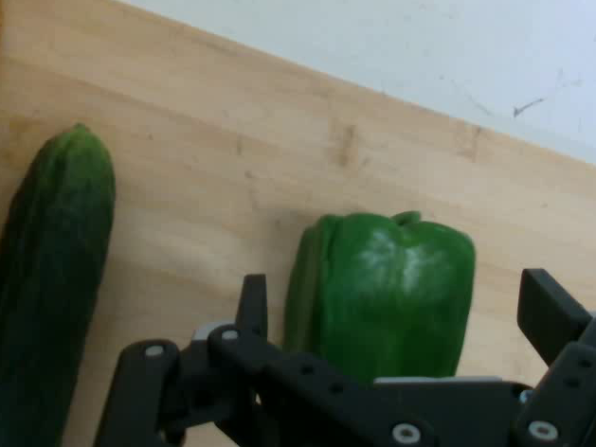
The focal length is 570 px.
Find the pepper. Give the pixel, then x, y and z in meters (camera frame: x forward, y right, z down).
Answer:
(383,291), at (0.197, 0.029, 0.023)

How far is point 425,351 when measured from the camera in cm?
20.0

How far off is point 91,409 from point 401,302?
128 mm

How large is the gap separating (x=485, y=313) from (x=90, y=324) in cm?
17.1

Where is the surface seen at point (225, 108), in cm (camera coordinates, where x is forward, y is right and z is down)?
(26.5, -3.4, -5.3)

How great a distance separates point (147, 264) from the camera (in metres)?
0.24

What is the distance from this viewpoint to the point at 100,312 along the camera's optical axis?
9.27 inches

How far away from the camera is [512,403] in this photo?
11.1cm

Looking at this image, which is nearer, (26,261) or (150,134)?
(26,261)

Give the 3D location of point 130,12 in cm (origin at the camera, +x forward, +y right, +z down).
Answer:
(26.8, -7.8, -9.8)

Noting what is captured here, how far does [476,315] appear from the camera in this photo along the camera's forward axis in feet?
0.86

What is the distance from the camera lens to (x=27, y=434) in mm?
202

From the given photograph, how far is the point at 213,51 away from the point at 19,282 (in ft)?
0.44

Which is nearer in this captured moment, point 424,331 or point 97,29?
point 424,331

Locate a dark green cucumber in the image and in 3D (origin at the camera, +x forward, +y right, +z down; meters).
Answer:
(46, 281), at (0.209, -0.091, 0.021)

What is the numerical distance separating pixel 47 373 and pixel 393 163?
0.17 meters

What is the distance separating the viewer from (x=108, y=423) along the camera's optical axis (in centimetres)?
10.3

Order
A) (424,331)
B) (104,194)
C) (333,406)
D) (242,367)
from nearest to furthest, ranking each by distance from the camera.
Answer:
(333,406) < (242,367) < (424,331) < (104,194)

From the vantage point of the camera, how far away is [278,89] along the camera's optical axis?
27.2cm
